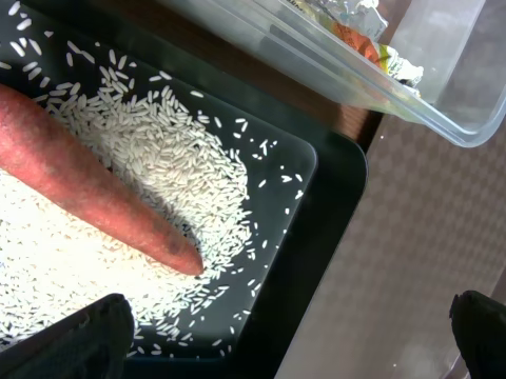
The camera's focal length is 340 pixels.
[request] What is the distance that the fingertips are from the black bin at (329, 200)?
[reply] approx 13.2cm
[request] Is the carrot positioned to the left or right of the gripper in this frame?
[reply] Looks like left.
[request] Which way is the large brown serving tray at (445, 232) from the fingertips, left or right, and how far?
[reply] About 14.8cm right.
[request] Which vertical way does the arm shift, in its camera's picture, to aim straight at the carrot?
[reply] Up, toward the carrot.
